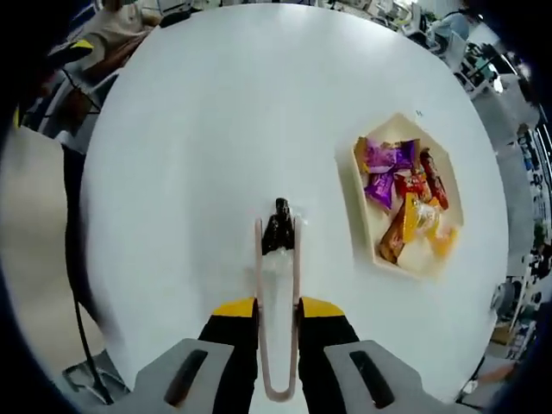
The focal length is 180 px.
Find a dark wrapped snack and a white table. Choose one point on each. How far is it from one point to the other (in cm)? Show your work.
Dark wrapped snack: pixel (278, 231), depth ≈ 13.2 cm
White table: pixel (198, 129), depth ≈ 18.2 cm
Difference across the image ≈ 14.4 cm
Depth difference = 18.2 - 13.2 = 5.0 cm
Straight-line distance = √(difference across the image² + depth difference²) = √(14.4² + 5.0²) = 15.2 cm
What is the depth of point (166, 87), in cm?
18.8
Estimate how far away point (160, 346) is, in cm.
14.3
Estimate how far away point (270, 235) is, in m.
0.132
